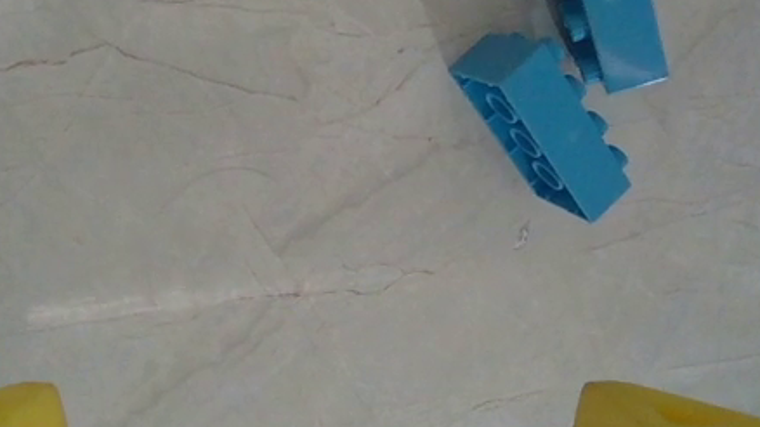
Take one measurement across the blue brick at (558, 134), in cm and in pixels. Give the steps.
Actual size ≈ 6.9 cm
Edges: (489, 36), (609, 206)
Size in the image = √((609 − 489)² + (206 − 36)²) = 208 px
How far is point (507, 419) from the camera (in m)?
0.279
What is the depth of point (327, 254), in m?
0.233
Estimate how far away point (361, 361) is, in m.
0.249
